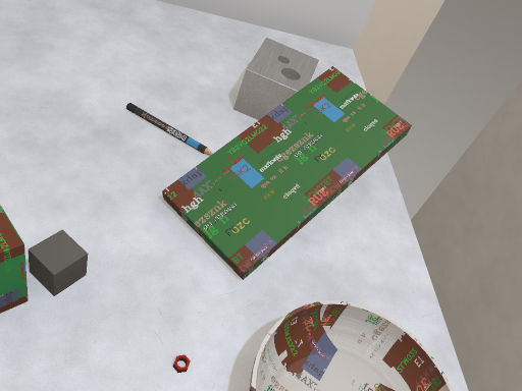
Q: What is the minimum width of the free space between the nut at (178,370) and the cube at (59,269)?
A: 8.8 cm
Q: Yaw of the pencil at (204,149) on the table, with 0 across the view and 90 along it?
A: 27°
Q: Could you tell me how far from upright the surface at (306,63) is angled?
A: 90°
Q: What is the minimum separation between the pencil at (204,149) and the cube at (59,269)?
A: 16.1 cm
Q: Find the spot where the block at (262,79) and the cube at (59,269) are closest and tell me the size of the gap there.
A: 24.7 cm
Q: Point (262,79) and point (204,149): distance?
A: 9.7 cm
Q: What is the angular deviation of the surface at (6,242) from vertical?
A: 88°
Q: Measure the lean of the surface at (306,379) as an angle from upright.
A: 90°
